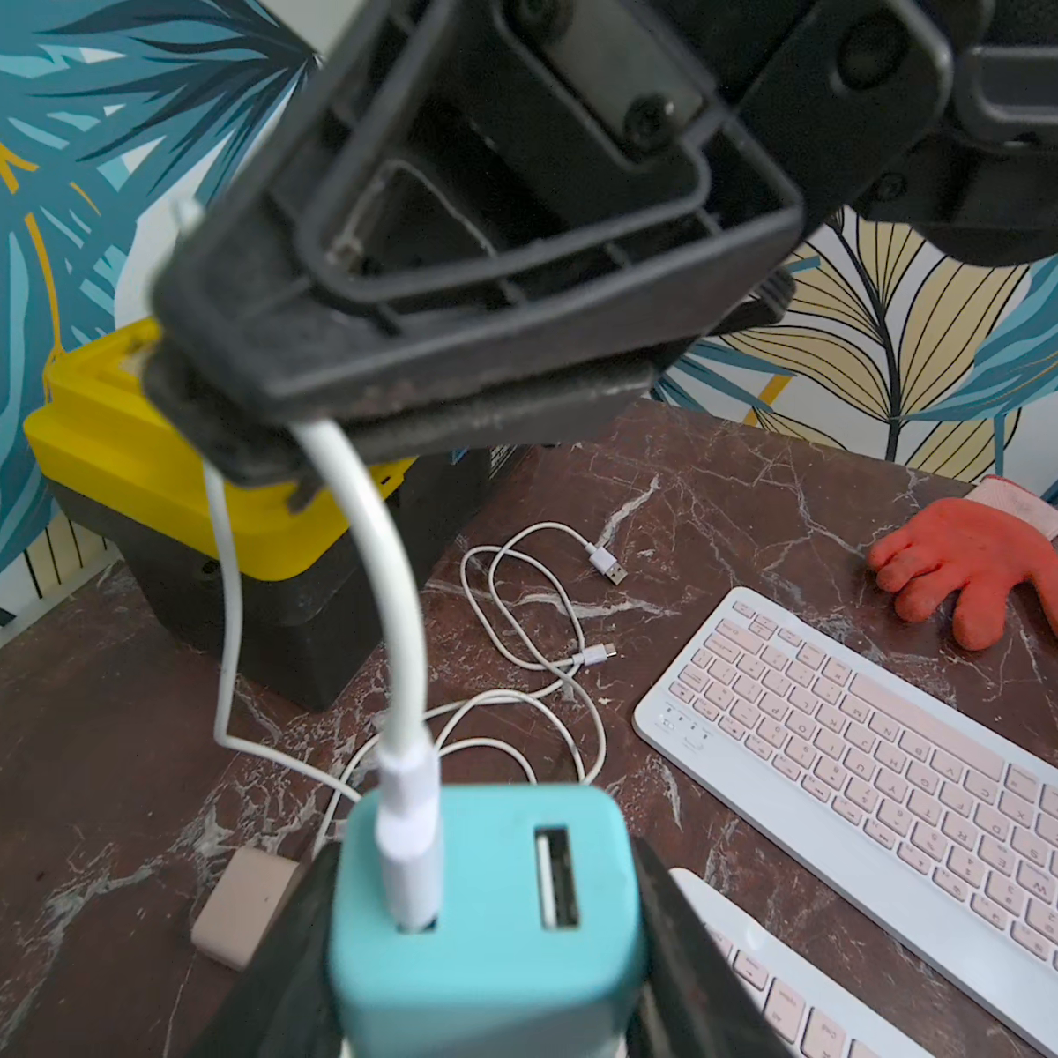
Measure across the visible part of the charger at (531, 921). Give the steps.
Real size: about 3.8 cm
Edges: (331, 921), (640, 921)
Apparent size = 640 - 331 = 309 px
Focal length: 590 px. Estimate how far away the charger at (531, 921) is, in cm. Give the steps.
Depth = focal length * real size / apparent size = 590 * 3.8 / 309 = 7.3 cm
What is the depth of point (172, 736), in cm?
34.8
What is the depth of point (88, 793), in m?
0.323
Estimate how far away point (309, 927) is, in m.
0.074
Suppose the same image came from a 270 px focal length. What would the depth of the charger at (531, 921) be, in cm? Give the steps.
Depth = focal length * real size / apparent size = 270 * 3.8 / 309 = 3.3 cm
